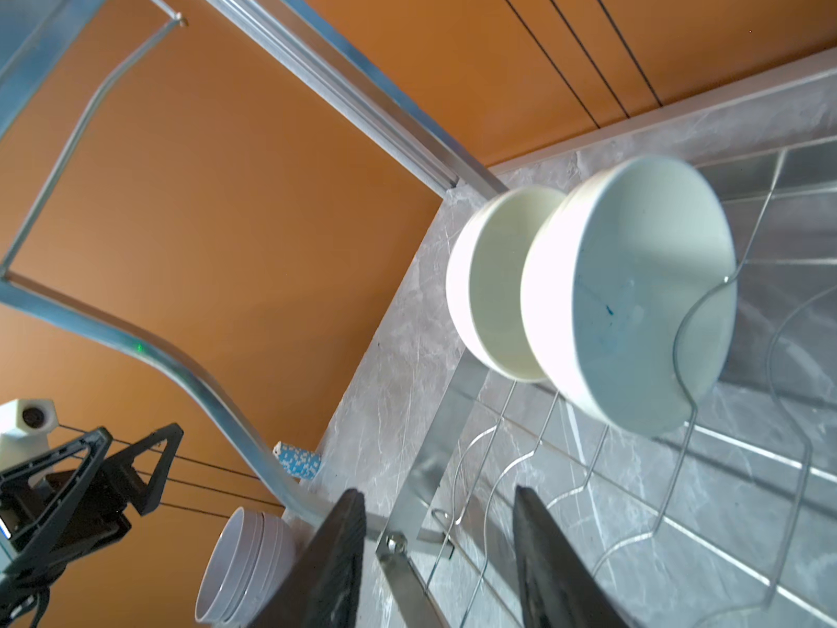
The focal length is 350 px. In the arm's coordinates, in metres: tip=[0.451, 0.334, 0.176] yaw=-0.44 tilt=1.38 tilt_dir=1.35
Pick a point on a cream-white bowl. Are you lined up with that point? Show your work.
Cream-white bowl: at (630, 254)
Where the gripper would land if lowered vertically: (693, 600)
Offset right in the image ≈ 0.061 m (as if seen from straight overhead; perspective puts the point's pixel left of the landing spot)
Offset up in the image ≈ 0.129 m
Image right, in the arm's axes = (cos(yaw), sin(yaw)) = (cos(-0.44), sin(-0.44)) = (0.905, -0.426)
Image up, in the arm's axes = (-sin(yaw), cos(yaw)) = (0.426, 0.905)
Move = offset right × image right + offset up × image up = 0.061 × (0.905, -0.426) + 0.129 × (0.426, 0.905) = (0.110, 0.091) m
New position = tip + move = (0.451, 0.334) + (0.110, 0.091) = (0.561, 0.425) m
Distance to move = √(0.110² + 0.091²) = 0.143 m
Lined up (within 0.02 m)? 0.143 ≥ 0.02, so no
